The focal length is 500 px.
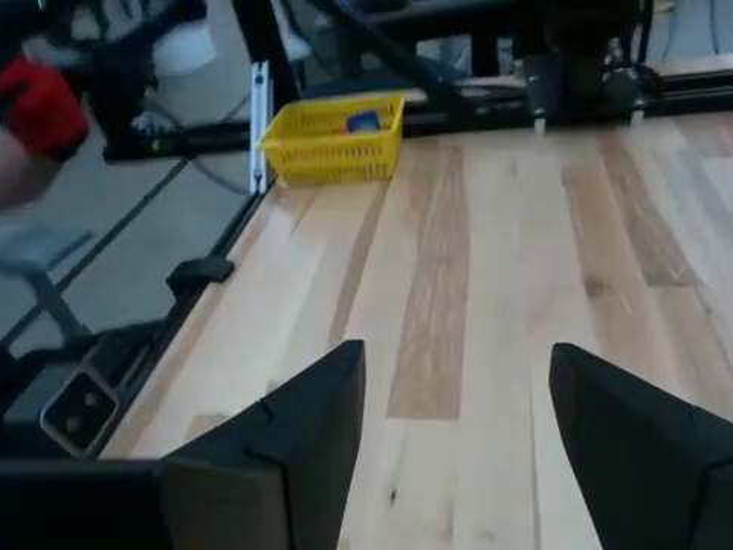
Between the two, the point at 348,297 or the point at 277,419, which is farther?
the point at 348,297

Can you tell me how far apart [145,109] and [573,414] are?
750mm

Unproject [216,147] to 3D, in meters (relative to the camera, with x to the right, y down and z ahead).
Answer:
(-0.199, -0.171, 0.687)

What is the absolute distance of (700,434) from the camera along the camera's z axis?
62 mm

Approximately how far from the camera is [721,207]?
0.392 metres

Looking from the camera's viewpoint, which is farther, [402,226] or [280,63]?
[280,63]

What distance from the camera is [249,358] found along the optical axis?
0.371 meters

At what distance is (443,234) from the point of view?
0.441 metres

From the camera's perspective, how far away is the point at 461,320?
355 millimetres

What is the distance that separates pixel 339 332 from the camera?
1.221 ft

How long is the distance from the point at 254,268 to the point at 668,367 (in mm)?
339

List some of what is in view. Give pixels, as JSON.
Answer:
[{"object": "yellow basket", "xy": [332, 136]}]

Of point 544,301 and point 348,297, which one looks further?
point 348,297

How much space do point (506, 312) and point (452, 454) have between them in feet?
0.387

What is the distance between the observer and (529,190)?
469mm

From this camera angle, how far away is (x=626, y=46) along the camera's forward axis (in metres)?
0.532

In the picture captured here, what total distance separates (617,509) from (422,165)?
1.649 feet

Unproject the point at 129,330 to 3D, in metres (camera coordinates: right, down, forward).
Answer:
(-0.178, 0.042, 0.392)
